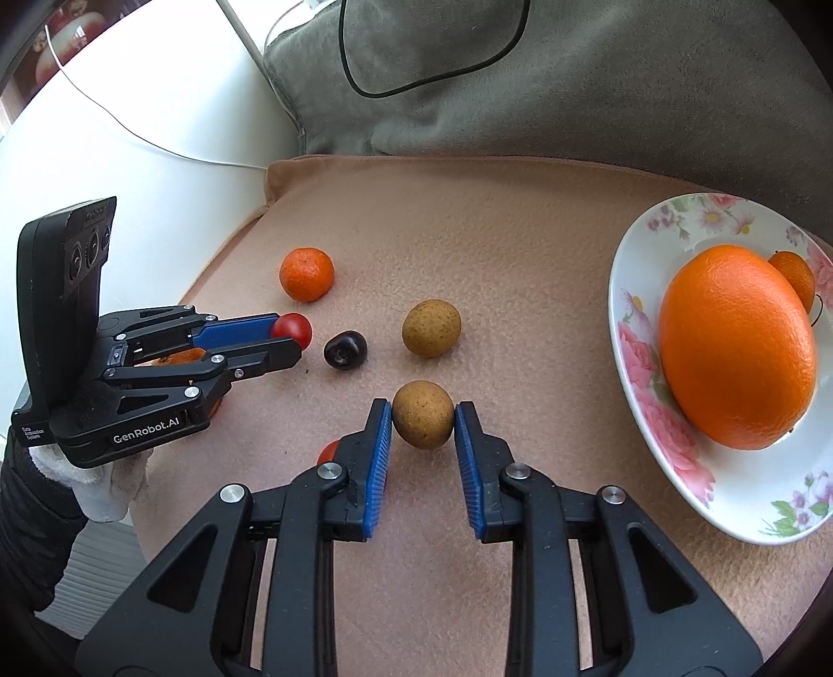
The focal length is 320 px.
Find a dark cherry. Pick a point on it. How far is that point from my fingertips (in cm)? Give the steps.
Where the fingertips would meet: pixel (421, 417), depth ≈ 12.9 cm
Dark cherry: pixel (345, 351), depth ≈ 16.9 cm
Forward = object depth − fingertip depth = 16.9 − 12.9 = 4.0 cm
Right of the fingertips ≈ -4.0 cm
Down from the fingertips ≈ -2.5 cm
Straight-line distance = √(forward² + right² + down²) = √(4.0² + (-4.0)² + (-2.5)²) = 6.2 cm
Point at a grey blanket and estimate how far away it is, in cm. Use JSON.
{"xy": [603, 95], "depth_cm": 12.3}
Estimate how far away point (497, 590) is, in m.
0.089
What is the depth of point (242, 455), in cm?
16.8
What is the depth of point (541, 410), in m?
0.128
